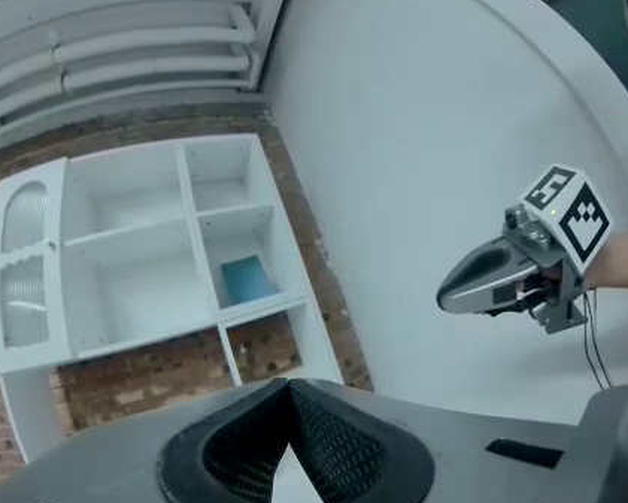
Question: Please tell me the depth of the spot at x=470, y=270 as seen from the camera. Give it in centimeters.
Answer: 24.6 cm or so.

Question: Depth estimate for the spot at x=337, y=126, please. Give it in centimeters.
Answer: Estimated at 94.8 cm.

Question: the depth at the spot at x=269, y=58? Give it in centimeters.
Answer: Looks like 125.1 cm.

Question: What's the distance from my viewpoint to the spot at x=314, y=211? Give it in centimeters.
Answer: I'd say 120.1 cm.

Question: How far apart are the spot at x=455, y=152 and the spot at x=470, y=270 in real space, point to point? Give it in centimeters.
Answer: Best guess: 52.2 cm.

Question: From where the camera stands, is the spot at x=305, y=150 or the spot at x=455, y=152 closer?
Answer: I'd say the spot at x=455, y=152.

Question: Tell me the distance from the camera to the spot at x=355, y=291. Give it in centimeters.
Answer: The camera is 104.6 cm from the spot at x=355, y=291.

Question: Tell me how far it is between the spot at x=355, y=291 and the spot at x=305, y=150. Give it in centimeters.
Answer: Around 77.3 cm.

